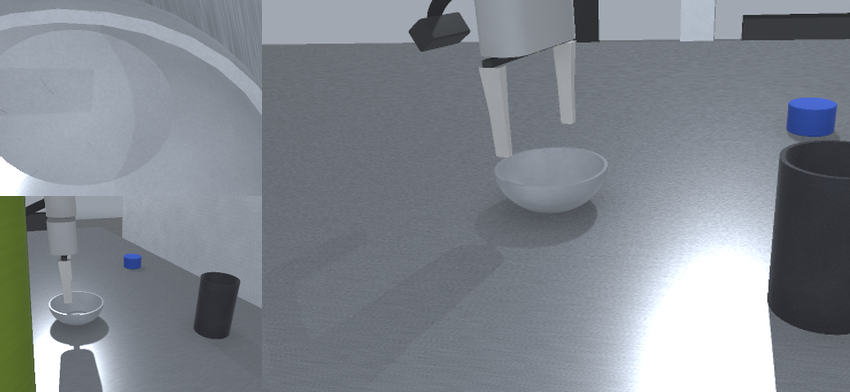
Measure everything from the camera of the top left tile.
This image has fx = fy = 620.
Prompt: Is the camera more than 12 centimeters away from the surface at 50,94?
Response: yes

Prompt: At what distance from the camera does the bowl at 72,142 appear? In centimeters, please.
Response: 18.1 centimeters

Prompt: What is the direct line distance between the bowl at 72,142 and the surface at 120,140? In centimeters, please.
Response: 1.4 centimeters

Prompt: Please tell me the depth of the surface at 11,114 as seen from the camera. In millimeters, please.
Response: 174 millimeters

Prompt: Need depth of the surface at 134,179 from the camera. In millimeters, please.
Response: 189 millimeters

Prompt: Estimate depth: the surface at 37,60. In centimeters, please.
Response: 16.3 centimeters

